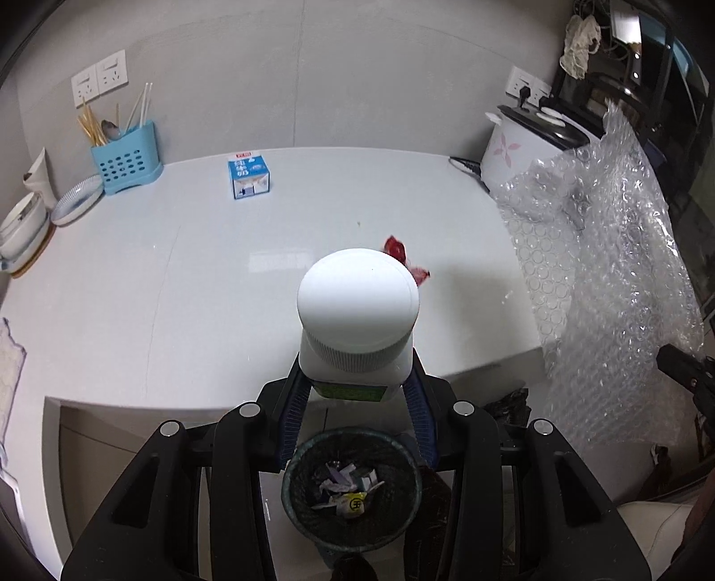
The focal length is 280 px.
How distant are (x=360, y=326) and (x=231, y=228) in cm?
37.3

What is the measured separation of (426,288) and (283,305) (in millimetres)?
181

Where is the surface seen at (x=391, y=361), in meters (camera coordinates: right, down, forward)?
(0.012, 0.022, 0.085)

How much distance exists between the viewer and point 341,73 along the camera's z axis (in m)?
0.437

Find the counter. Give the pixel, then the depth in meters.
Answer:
(178,291), 0.297 meters

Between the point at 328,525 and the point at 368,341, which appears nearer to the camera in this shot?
the point at 368,341

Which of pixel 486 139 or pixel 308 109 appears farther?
pixel 486 139

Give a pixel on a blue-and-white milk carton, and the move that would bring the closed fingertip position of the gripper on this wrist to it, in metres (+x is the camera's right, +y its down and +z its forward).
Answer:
[248,174], offset (-0.174, -0.231, 0.269)

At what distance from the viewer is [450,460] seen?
0.203 feet

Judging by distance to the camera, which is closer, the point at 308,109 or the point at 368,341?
the point at 368,341

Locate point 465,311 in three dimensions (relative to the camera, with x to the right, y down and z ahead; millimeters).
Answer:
(144, 23, 335)

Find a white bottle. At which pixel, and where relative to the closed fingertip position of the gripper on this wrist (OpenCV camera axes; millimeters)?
[357, 313], offset (1, -30, -59)

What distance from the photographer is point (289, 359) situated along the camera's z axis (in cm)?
26.8

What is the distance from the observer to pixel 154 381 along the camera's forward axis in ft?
0.740

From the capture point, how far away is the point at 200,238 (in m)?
0.356

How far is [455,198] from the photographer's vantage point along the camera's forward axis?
0.513m

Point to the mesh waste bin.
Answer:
[352, 487]

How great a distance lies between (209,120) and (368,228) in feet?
1.439

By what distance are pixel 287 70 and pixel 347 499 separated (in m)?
1.013

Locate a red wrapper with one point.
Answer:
[404,259]

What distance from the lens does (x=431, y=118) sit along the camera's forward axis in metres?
0.555

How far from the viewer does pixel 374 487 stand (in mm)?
589
